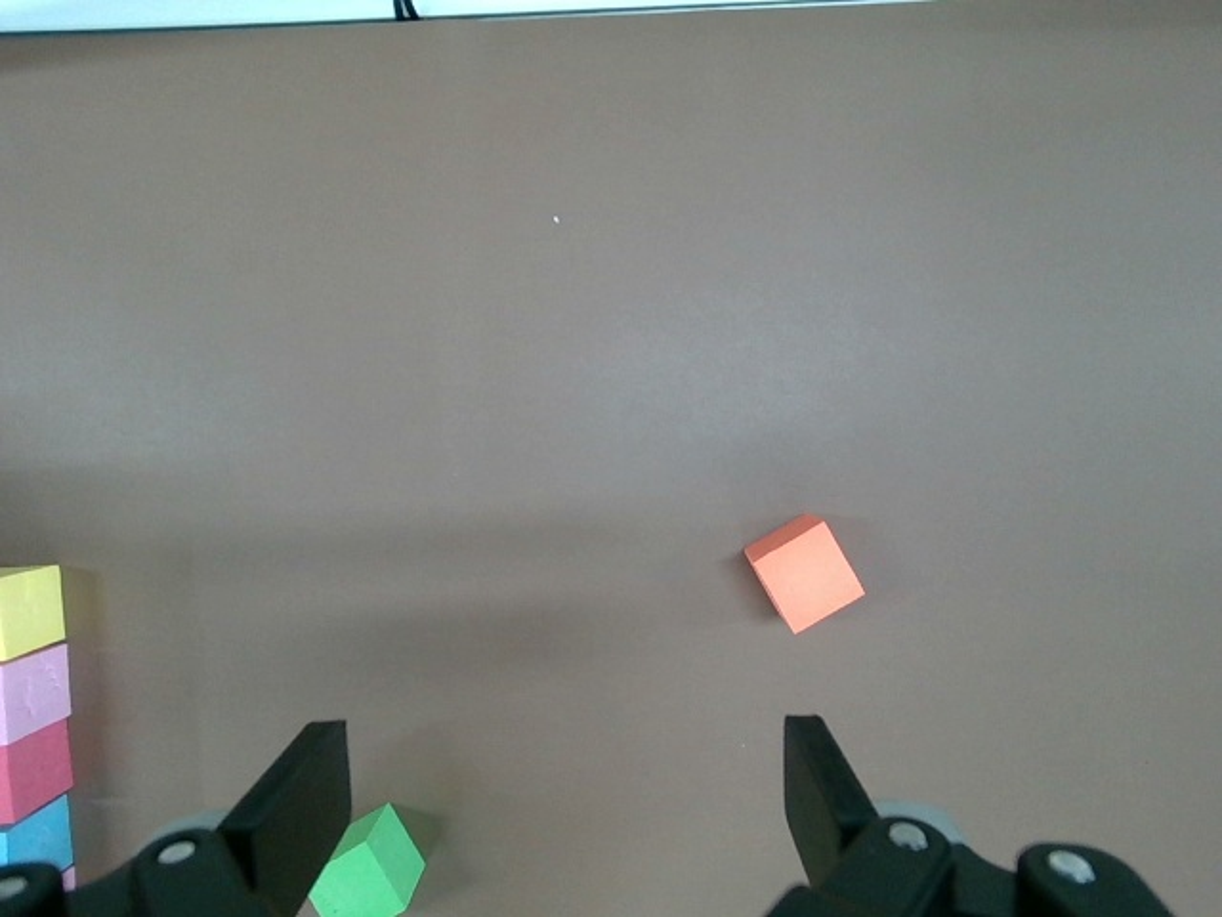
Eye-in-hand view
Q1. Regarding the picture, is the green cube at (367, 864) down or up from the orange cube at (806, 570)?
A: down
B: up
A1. A

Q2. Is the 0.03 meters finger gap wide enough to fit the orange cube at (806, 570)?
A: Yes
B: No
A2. B

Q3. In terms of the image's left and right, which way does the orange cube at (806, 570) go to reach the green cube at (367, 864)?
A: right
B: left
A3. B

